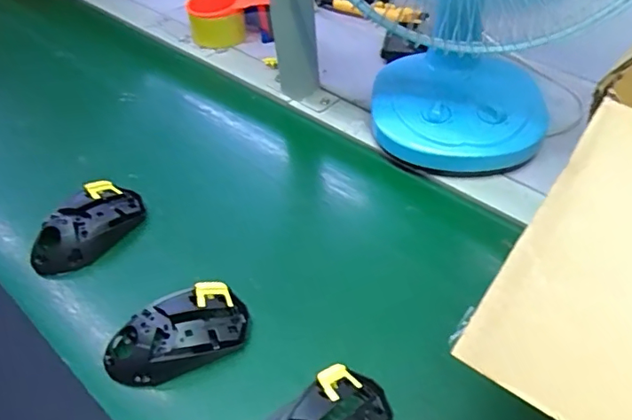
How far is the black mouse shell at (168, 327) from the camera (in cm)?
44.6
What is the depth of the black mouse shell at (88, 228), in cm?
53.1
